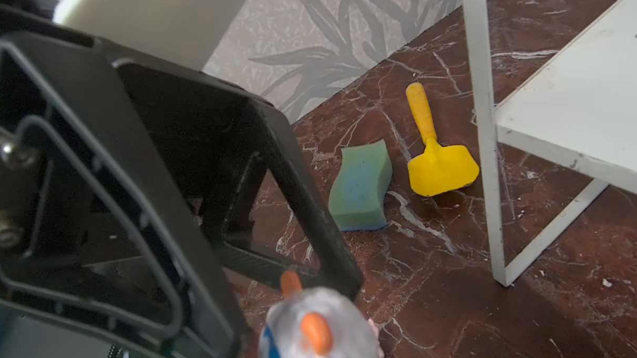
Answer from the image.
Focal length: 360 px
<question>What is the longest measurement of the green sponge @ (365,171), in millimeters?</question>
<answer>Approximately 108 mm.</answer>
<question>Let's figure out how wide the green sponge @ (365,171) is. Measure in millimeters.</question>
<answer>I'd say 63 mm.</answer>
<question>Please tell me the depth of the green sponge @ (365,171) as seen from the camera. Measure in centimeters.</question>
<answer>42.2 cm.</answer>
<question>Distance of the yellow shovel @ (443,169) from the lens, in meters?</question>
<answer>Roughly 0.409 m from the viewpoint.</answer>
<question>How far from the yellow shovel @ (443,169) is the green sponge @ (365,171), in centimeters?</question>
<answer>Around 8.8 cm, point to point.</answer>
